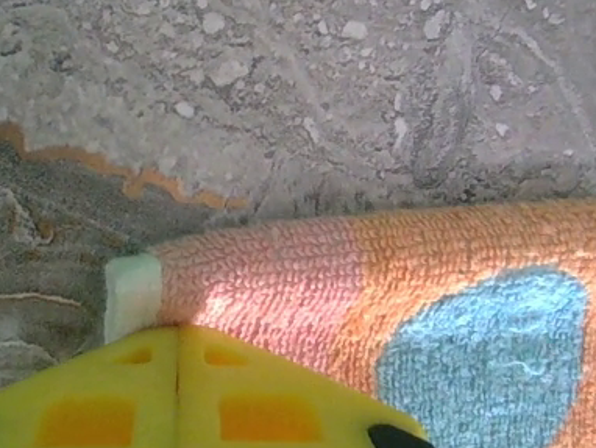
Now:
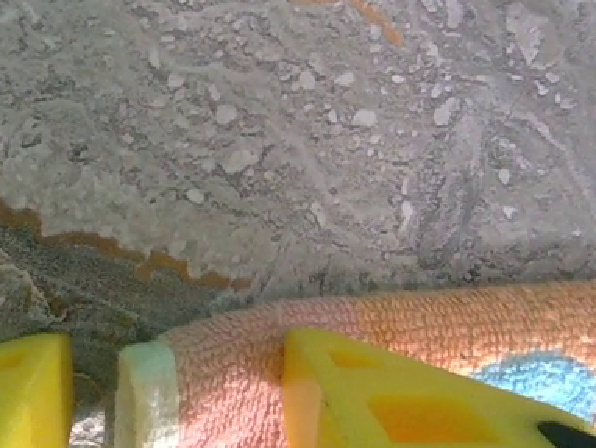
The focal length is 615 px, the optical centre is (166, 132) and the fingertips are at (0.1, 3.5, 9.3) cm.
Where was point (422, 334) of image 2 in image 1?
[420, 250]
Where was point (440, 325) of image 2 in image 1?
[439, 240]
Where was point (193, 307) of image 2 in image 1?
[185, 227]
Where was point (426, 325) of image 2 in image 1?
[425, 240]
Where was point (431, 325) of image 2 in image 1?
[430, 240]
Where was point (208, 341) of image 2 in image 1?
[198, 255]
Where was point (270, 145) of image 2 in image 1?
[260, 57]
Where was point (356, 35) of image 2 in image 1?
out of view
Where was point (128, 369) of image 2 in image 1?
[113, 280]
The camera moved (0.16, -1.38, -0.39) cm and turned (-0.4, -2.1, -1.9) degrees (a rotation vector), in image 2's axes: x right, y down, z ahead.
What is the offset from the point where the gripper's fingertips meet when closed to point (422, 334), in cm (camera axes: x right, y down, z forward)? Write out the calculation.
Match in image 1: (420, 250)
Lens distortion: small
Corrected for the turn = (420, 250) rotated by (0.4, 2.1, 1.9) degrees = (442, 256)
Parallax in y = 256 - 334 = -78 px
Pixels from centre = 256 - 132 = 124 px
Depth = (focal length * move down - pixels from centre * move ahead) / parallax = (615 * (-1.38) - 124 * (-0.39)) / (-78) = (-848.7 - (-48.36)) / (-78) = -800.34 / (-78) = 10.3 cm
Right of the camera = (x - centre x) * depth / focal length = (422 - 166) * 10.3 / 615 = 4.3 cm
Down from the camera = (y - centre y) * depth / focal length = (334 - 132) * 10.3 / 615 = 3.4 cm
Offset = (right, down, depth) - fingertips = (4.3, 3.4, 10.3) - (0.1, 3.5, 9.3) = (4.2, -0.1, 1.0) cm
Would closing now pinch that exact spot? maybe
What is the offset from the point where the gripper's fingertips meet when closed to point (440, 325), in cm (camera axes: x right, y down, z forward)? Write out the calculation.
Match in image 1: (439, 240)
Lens distortion: small
Corrected for the turn = (439, 240) rotated by (0.4, 2.1, 1.9) degrees = (462, 247)
Parallax in y = 247 - 325 = -78 px
Pixels from centre = 247 - 132 = 115 px
Depth = (focal length * move down - pixels from centre * move ahead) / parallax = (615 * (-1.38) - 115 * (-0.39)) / (-78) = (-848.7 - (-44.85)) / (-78) = -803.85 / (-78) = 10.3 cm
Right of the camera = (x - centre x) * depth / focal length = (440 - 166) * 10.3 / 615 = 4.6 cm
Down from the camera = (y - centre y) * depth / focal length = (325 - 132) * 10.3 / 615 = 3.2 cm
Offset = (right, down, depth) - fingertips = (4.6, 3.2, 10.3) - (0.1, 3.5, 9.3) = (4.5, -0.3, 1.0) cm
Would closing now pinch that exact spot? maybe
